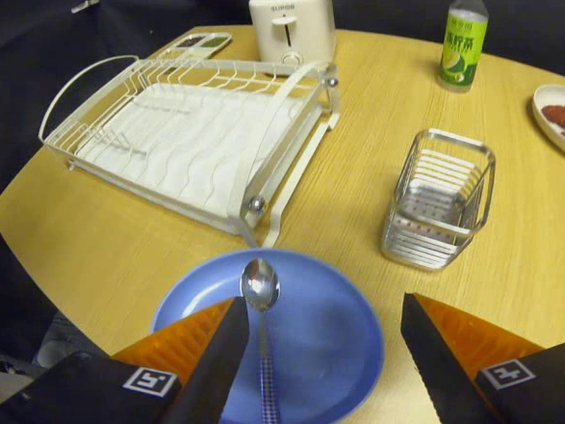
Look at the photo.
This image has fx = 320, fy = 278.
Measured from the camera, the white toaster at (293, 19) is 37.3 centimeters away.
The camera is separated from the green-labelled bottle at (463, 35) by 31.2 centimeters.
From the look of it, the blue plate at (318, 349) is 23.2 centimeters from the camera.
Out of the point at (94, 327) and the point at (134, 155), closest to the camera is the point at (94, 327).
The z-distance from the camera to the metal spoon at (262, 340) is 24.0 centimeters.
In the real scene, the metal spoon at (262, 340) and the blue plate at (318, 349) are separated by 4.5 centimeters, point to point.
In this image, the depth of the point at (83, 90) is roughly 83.6 centimeters.
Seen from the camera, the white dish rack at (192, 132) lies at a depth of 42.1 centimeters.
